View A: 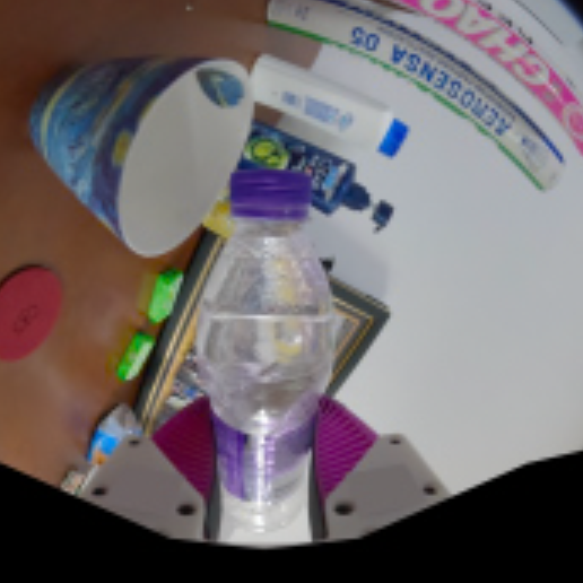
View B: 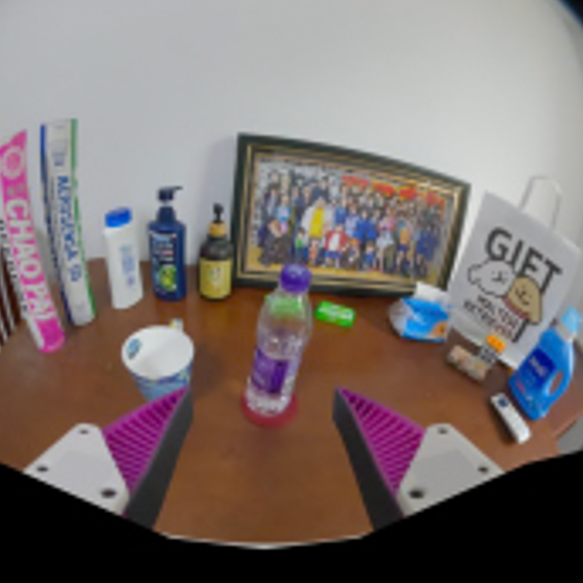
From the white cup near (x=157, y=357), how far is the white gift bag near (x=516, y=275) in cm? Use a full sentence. The distance separating the white cup near (x=157, y=357) and the white gift bag near (x=516, y=275) is roughly 74 centimeters.
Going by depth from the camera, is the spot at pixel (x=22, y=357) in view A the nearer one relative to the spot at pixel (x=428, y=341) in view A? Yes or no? yes
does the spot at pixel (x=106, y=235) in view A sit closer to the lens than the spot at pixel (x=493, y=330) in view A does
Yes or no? yes
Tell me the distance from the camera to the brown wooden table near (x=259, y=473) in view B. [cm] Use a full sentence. The brown wooden table near (x=259, y=473) in view B appears at a camera distance of 33 centimeters.
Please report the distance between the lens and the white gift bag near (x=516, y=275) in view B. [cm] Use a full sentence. The white gift bag near (x=516, y=275) in view B lies at roughly 53 centimeters from the camera.
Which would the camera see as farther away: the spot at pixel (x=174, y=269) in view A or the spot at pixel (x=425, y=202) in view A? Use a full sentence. Between the spot at pixel (x=174, y=269) in view A and the spot at pixel (x=425, y=202) in view A, the more distant from the lens is the spot at pixel (x=425, y=202) in view A.
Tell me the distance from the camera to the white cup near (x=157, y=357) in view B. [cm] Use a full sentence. Relative to the camera, the white cup near (x=157, y=357) in view B sits at a depth of 38 centimeters.
